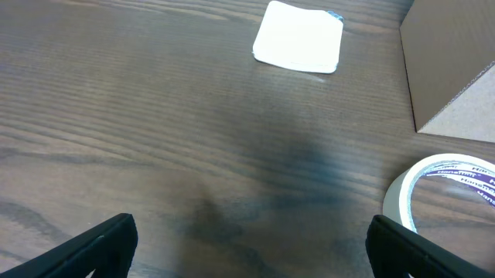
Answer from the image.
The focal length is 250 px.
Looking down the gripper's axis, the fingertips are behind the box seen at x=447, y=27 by 123 mm.
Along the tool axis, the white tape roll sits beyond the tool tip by 74 mm.
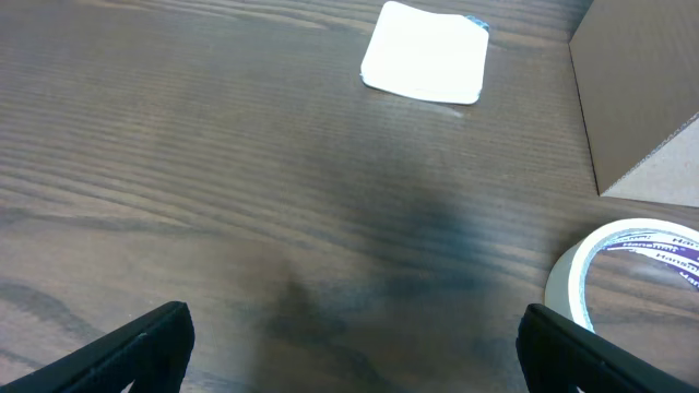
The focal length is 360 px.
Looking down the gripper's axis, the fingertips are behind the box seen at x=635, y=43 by 129 mm.
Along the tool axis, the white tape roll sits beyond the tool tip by 74 mm.
